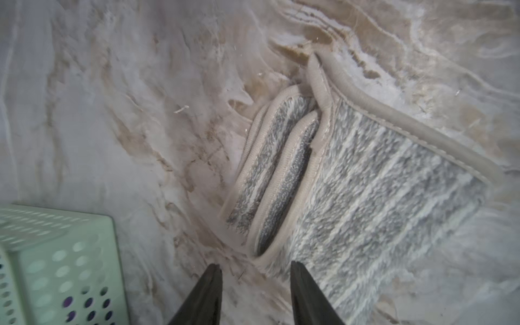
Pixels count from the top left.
Is the dishcloth at pixel (366,183) within a radius of 3.9 centimetres around the gripper fingertips? Reply YES or NO. NO
